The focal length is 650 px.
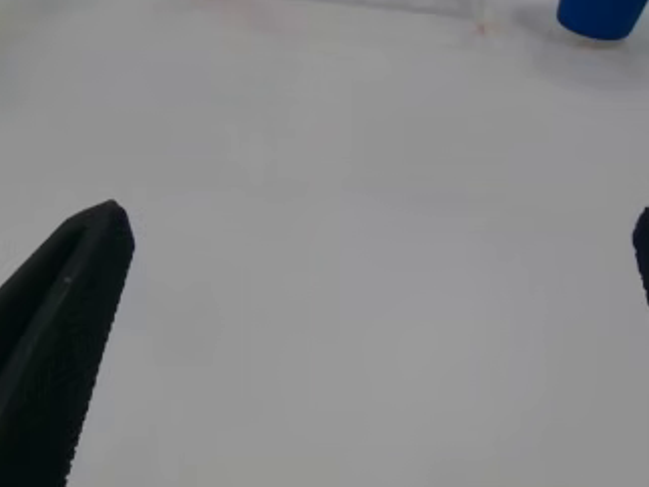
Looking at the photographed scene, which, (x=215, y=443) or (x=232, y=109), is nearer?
(x=215, y=443)

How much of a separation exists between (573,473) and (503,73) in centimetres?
30.0

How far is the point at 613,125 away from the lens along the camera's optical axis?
1.367 feet

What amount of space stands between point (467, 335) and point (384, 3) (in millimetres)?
332

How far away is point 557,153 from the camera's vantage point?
38.9 centimetres

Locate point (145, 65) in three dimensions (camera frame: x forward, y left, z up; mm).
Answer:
(428, 116, 116)

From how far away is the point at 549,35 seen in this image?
0.505 metres

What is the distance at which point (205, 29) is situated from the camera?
470mm

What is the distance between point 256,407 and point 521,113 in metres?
0.272

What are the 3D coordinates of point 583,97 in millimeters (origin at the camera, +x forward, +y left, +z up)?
(439, -175, 98)

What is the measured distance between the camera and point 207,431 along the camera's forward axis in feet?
0.784

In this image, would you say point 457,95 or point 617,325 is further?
point 457,95

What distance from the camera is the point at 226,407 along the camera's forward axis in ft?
0.809

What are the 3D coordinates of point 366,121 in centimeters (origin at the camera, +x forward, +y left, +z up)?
(39.8, -2.6, 7.4)

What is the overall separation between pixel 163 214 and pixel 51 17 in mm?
235

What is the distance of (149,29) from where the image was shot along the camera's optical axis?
0.464 meters

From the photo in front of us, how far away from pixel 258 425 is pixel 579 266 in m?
0.178

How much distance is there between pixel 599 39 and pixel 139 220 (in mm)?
381

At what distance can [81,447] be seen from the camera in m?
0.230

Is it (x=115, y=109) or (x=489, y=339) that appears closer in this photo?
(x=489, y=339)

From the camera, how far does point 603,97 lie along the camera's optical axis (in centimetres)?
44.1

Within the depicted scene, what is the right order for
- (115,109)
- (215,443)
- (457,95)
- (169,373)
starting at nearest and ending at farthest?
(215,443), (169,373), (115,109), (457,95)

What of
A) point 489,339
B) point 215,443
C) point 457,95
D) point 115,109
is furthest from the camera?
point 457,95
